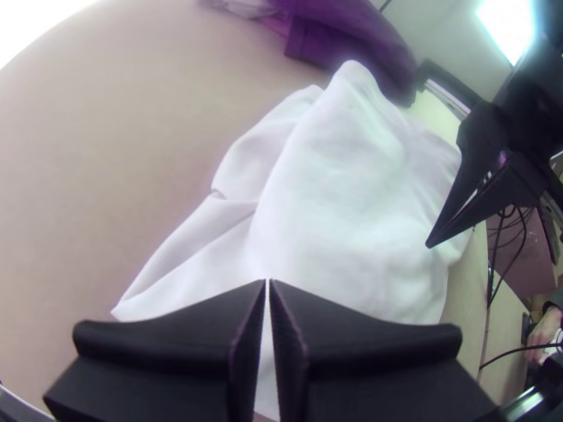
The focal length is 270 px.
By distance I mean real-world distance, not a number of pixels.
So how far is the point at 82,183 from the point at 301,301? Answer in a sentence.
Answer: The point at 301,301 lies at a distance from the point at 82,183 of about 187 millimetres.
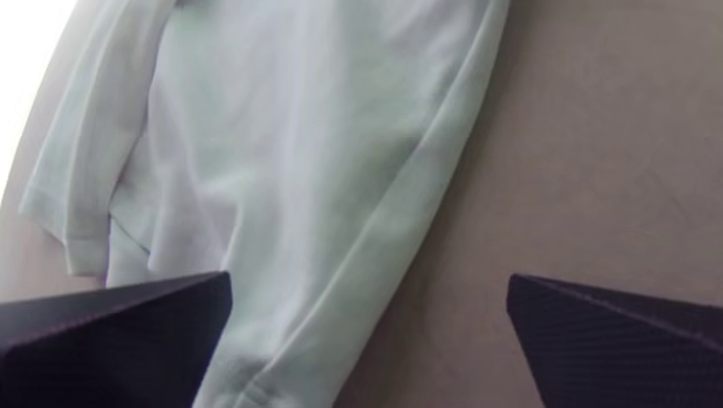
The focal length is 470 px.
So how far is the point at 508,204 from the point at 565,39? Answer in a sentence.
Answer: The point at 565,39 lies at a distance from the point at 508,204 of about 58 millimetres.
